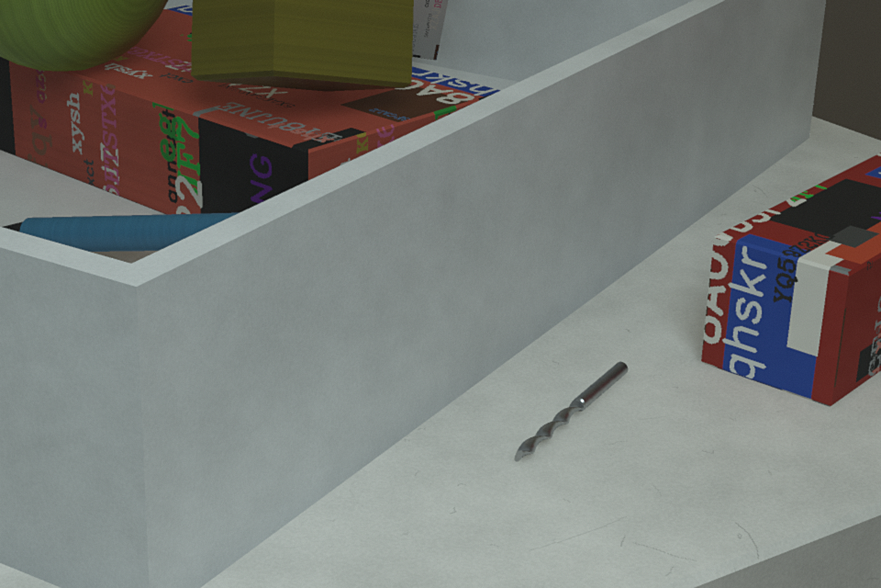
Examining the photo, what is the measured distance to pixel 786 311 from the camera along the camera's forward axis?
1.457ft

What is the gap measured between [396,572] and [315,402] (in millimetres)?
44

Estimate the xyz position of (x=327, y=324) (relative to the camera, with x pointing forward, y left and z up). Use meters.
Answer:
(0.377, 0.025, -0.007)

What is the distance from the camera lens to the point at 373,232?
0.386m

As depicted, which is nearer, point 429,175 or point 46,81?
point 429,175

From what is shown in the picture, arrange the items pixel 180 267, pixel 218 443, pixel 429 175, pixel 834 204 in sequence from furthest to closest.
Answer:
pixel 834 204
pixel 429 175
pixel 218 443
pixel 180 267

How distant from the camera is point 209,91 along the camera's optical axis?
550mm

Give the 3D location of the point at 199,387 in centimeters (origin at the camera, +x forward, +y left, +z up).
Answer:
(33.9, 4.9, -1.9)

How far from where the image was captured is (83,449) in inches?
13.25

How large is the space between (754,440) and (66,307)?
0.609ft

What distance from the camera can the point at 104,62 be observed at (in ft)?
1.844

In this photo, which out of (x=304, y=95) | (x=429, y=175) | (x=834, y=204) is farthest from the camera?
(x=304, y=95)

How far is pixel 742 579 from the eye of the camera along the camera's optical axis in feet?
1.231

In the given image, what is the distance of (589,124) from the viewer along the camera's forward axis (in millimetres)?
476

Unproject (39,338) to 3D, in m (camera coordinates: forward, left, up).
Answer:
(0.333, 0.079, -0.009)

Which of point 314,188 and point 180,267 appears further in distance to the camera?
point 314,188

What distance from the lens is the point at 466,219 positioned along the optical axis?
16.69 inches

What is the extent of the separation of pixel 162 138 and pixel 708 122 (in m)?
0.180

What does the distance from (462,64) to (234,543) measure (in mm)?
395

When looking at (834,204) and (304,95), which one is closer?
(834,204)

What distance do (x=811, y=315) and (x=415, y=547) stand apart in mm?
132

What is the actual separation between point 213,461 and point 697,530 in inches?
4.47

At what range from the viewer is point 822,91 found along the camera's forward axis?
309.9 centimetres
